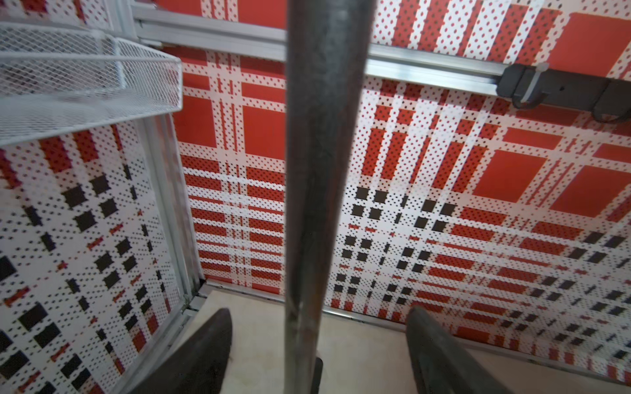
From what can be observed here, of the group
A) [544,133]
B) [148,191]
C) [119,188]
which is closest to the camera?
[544,133]

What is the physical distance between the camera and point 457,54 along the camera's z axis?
0.841 ft

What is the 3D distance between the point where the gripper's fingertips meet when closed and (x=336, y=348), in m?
0.394

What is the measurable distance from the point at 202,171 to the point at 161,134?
78mm

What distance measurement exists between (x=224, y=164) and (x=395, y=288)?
40.8 centimetres

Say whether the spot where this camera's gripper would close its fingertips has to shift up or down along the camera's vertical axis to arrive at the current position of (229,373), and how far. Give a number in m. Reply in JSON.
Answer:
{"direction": "down", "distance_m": 0.226}

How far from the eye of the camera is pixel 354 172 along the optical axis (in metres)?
0.353

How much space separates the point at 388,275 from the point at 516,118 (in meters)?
0.321

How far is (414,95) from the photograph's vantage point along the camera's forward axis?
11.24 inches

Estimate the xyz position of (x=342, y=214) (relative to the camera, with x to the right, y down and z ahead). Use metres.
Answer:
(0.043, 0.034, 0.396)

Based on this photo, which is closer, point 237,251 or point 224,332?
point 224,332

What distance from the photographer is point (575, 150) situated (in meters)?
0.289

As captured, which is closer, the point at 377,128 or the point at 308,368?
the point at 308,368

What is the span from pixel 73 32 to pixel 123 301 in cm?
35.1

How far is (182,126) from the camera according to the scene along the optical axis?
0.352 meters

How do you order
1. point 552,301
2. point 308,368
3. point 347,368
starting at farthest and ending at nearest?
point 552,301 → point 347,368 → point 308,368

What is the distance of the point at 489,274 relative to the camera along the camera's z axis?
16.38 inches

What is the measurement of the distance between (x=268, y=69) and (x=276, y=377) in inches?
17.63

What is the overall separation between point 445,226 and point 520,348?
0.359 meters

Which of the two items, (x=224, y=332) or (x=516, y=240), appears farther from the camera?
(x=516, y=240)

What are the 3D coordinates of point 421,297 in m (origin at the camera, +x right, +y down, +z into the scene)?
(0.219, 0.206, 0.472)

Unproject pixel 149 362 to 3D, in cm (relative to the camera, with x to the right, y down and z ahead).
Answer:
(-30.5, 28.3, 39.7)

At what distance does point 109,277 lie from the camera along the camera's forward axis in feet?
1.074

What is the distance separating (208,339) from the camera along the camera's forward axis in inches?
3.05

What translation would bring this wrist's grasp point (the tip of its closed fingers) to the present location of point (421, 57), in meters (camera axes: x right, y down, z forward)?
(0.112, -0.190, 0.145)

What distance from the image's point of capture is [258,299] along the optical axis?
1.596 feet

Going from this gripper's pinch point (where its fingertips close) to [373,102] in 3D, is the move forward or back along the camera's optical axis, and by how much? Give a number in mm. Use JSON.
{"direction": "forward", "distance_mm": 201}
